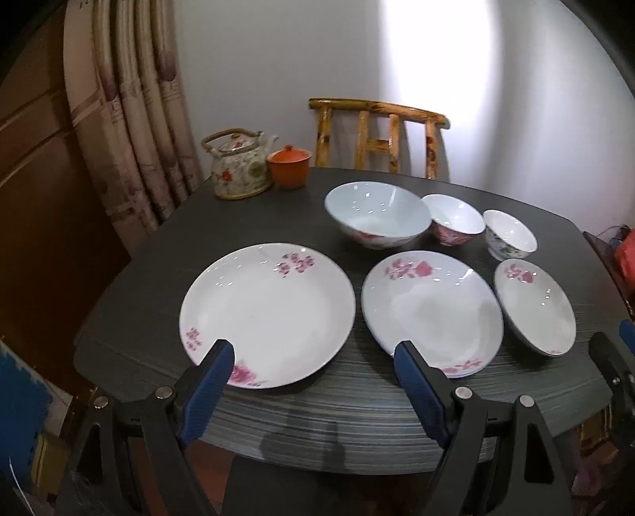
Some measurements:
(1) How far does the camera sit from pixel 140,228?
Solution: about 26.9 inches
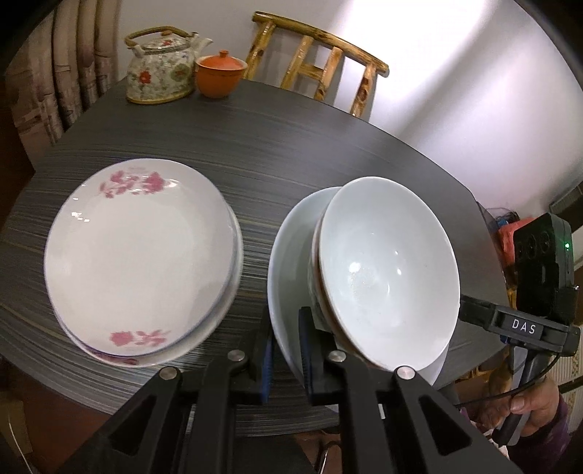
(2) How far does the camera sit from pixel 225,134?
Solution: about 11.0 inches
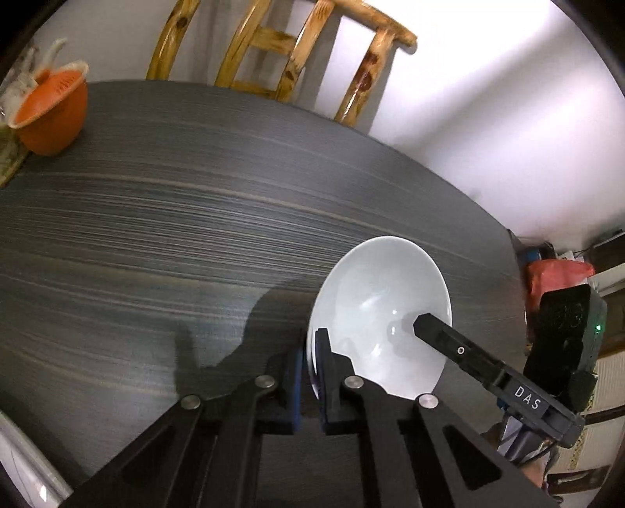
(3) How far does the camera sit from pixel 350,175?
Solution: about 9.9 inches
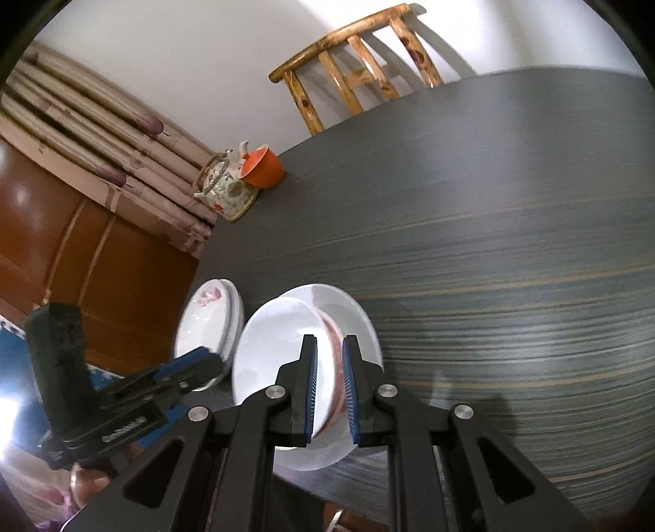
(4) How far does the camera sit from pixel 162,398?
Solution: about 4.9 inches
